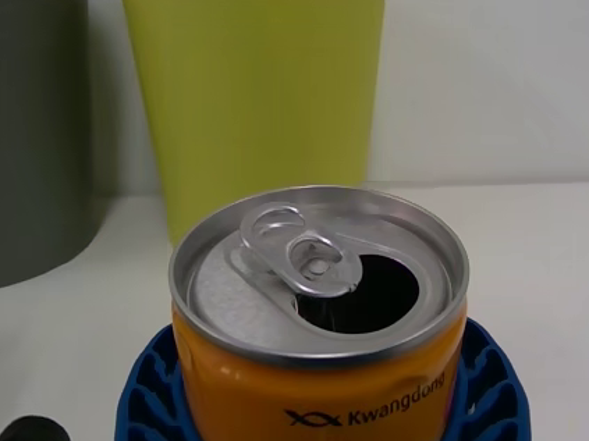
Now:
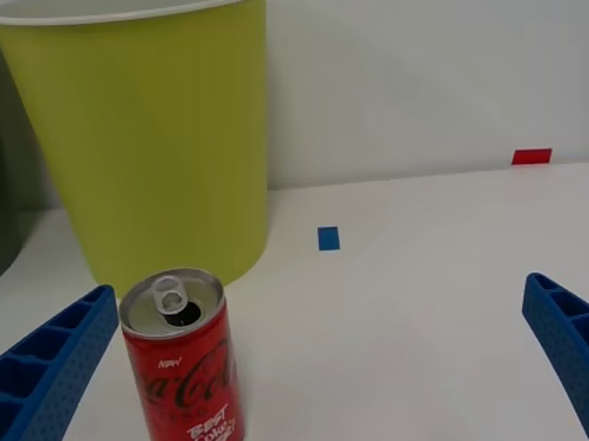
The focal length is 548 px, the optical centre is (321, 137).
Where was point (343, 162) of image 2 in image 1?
[428, 165]
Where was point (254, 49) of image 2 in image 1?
[376, 19]
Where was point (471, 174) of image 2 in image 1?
[561, 186]
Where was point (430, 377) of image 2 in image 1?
[572, 371]
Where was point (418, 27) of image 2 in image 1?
[517, 26]
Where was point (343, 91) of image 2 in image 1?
[435, 89]
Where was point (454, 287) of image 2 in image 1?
[573, 286]
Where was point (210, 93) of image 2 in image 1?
[337, 56]
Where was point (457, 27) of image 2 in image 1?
[556, 28]
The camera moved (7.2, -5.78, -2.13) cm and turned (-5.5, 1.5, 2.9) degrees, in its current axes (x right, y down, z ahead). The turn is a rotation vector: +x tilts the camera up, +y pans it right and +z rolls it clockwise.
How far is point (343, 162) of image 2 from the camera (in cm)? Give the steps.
Match in image 1: (428, 165)
Lens distortion: small
With the camera's turn undone = (428, 165) rotated by (5.5, -1.5, -2.9) degrees = (413, 107)
Parallax in x = 413 - 343 = 70 px
Pixels from centre = 413 - 321 = 92 px
Depth = (focal length · move right - pixels from centre · move ahead) / parallax = (548 · 7.2 - 92 · (-2.13)) / 70 = (3945.6 - (-195.96)) / 70 = 4141.56 / 70 = 59.2 cm
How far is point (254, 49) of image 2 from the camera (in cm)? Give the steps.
Match in image 1: (376, 19)
Lens distortion: small
With the camera's turn undone = (376, 19) rotated by (5.5, -1.5, -2.9) degrees = (355, -39)
Parallax in x = 355 - 254 = 101 px
Pixels from centre = 355 - 321 = 34 px
Depth = (focal length · move right - pixels from centre · move ahead) / parallax = (548 · 7.2 - 34 · (-2.13)) / 101 = (3945.6 - (-72.42)) / 101 = 4018.02 / 101 = 39.8 cm
